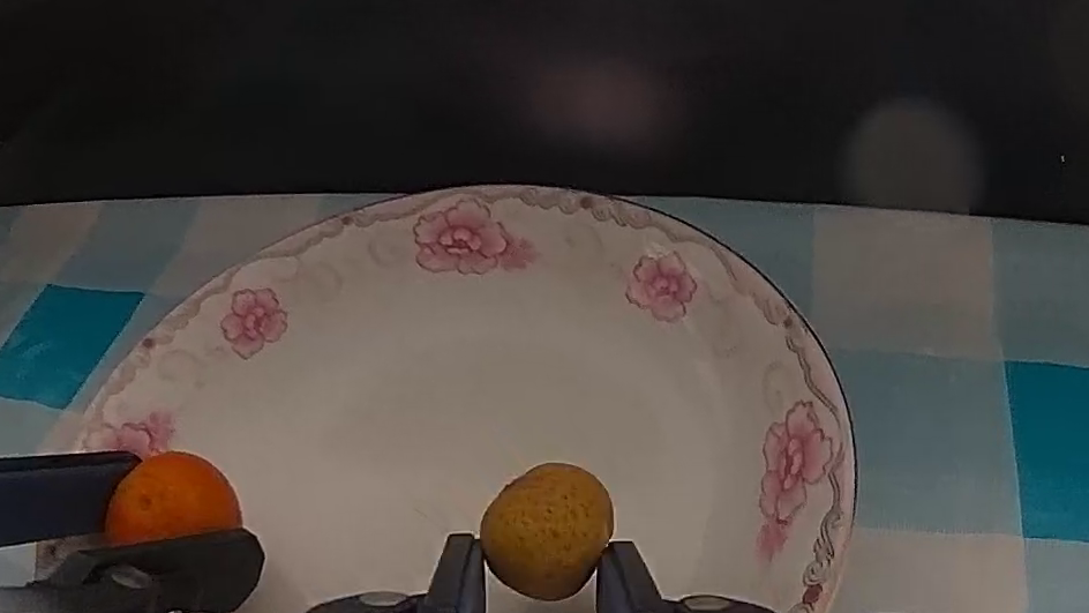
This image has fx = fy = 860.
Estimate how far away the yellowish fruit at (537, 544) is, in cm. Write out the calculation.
True size ≈ 2.3 cm
Edge pixels: (513, 589), (578, 468)
Apparent size = √((578 - 513)² + (589 - 468)²) = 137 px
Distance = focal length · true size / apparent size = 860 · 2.3 / 137 = 14.4 cm
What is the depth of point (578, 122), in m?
0.251
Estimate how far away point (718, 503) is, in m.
0.182
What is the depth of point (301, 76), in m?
0.261
